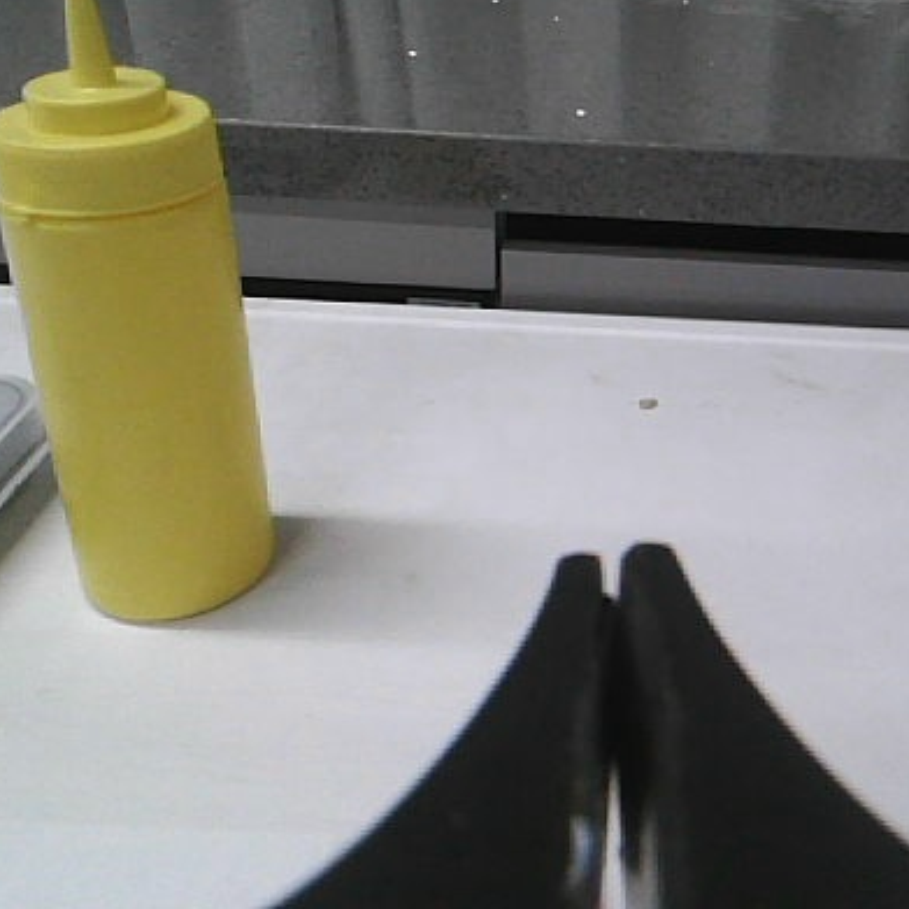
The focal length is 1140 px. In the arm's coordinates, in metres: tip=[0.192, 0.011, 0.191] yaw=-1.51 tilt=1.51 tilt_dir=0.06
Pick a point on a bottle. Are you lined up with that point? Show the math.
Bottle: at (129, 354)
Spot straight below the gripper: below the image
Offset right in the image ≈ -0.141 m
Offset up in the image ≈ 0.201 m
Image right, in the arm's axes = (cos(yaw), sin(yaw)) = (cos(-1.51), sin(-1.51)) = (0.061, -0.998)
Image up, in the arm's axes = (-sin(yaw), cos(yaw)) = (0.998, 0.061)
Move = offset right * image right + offset up * image up = -0.141 * (0.061, -0.998) + 0.201 * (0.998, 0.061) = (0.192, 0.153) m
Target = tip + move = (0.192, 0.011) + (0.192, 0.153) = (0.384, 0.164) m
Distance to move = sqrt(0.192^2 + 0.153^2) = 0.246 m
Lined up (within 0.02 m)? 0.246 >= 0.02, so no
